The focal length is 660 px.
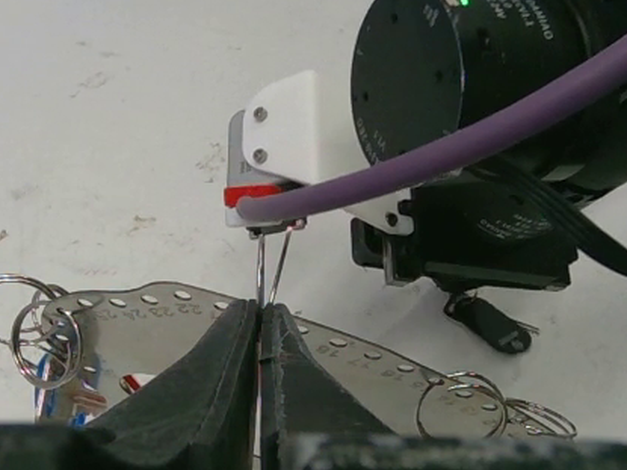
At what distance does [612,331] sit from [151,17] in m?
0.445

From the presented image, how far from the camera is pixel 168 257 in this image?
1.365ft

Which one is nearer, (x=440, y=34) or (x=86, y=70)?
(x=440, y=34)

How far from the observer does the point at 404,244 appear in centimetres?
27.0

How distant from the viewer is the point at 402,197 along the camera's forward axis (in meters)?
0.274

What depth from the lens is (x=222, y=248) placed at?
418 mm

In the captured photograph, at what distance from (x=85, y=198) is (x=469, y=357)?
27.6cm

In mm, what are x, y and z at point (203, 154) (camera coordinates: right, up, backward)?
(-80, 58, -469)

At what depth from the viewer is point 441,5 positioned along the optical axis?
0.531 feet

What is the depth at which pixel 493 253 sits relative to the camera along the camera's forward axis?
0.276m

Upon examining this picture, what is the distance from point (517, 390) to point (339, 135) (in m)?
0.184

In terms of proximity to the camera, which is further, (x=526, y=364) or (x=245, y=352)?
(x=526, y=364)

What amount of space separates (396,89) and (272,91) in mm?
90

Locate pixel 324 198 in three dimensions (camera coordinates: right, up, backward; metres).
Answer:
(0.003, 0.011, -0.195)

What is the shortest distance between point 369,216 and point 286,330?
14.7cm

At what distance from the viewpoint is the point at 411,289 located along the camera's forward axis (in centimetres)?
39.2

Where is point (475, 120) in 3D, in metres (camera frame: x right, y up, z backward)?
(0.040, 0.029, -0.166)

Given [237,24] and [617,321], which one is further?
[237,24]

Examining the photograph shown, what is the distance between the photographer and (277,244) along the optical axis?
0.418 meters

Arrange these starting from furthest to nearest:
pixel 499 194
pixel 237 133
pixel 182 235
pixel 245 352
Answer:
pixel 182 235
pixel 237 133
pixel 499 194
pixel 245 352

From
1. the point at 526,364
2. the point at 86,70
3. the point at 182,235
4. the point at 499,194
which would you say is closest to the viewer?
the point at 499,194

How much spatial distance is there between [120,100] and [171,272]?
0.176 m

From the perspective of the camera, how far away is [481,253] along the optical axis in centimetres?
27.5
